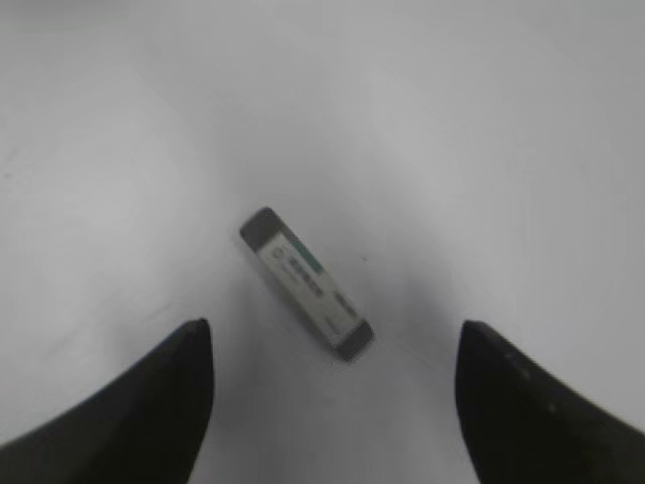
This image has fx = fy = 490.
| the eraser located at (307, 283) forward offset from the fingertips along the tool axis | 6 centimetres |
